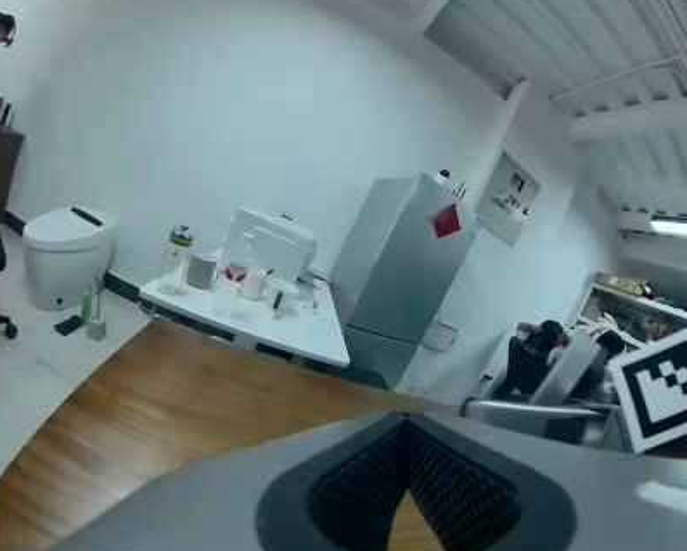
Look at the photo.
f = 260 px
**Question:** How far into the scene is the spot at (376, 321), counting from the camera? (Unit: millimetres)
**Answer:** 1328 mm

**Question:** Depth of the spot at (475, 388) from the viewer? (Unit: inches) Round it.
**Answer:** 80 in

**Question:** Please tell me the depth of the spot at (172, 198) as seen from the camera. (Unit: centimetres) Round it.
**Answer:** 158 cm

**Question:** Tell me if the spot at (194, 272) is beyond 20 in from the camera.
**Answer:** Yes

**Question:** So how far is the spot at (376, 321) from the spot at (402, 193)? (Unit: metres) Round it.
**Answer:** 0.67 m

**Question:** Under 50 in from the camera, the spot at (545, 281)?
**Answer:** No

